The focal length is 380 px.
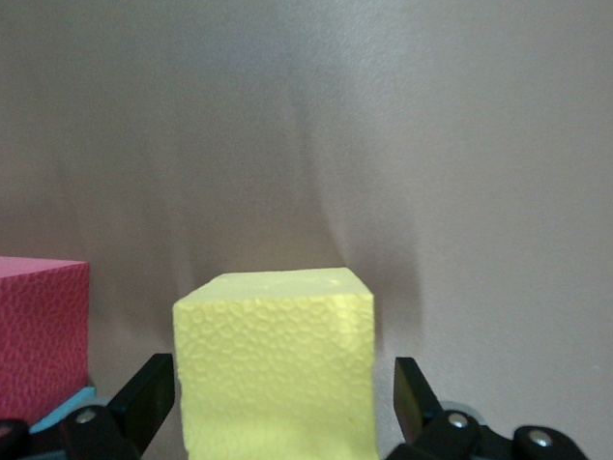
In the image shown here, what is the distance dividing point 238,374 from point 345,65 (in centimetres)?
13.7

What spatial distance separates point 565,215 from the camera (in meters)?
0.169

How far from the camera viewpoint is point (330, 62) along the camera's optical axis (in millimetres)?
170

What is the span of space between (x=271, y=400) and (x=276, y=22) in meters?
0.156

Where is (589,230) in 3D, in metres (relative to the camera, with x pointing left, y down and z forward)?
(-0.129, 0.000, 0.169)

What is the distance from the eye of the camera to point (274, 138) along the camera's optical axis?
0.561 feet

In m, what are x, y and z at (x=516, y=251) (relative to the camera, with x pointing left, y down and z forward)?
(-0.096, 0.010, 0.170)

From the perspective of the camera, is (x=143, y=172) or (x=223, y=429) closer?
(x=223, y=429)

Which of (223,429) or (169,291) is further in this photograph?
(169,291)

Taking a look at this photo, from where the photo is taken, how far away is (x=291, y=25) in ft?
0.557

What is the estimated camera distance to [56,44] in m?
0.172

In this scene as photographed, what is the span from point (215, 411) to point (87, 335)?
0.103 m

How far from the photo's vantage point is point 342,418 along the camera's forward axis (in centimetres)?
10.5

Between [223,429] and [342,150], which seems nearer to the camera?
[223,429]

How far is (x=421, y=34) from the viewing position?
0.169m

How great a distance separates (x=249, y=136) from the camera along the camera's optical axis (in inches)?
6.74

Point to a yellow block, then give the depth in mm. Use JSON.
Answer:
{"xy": [275, 365], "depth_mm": 105}

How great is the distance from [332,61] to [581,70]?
0.112m
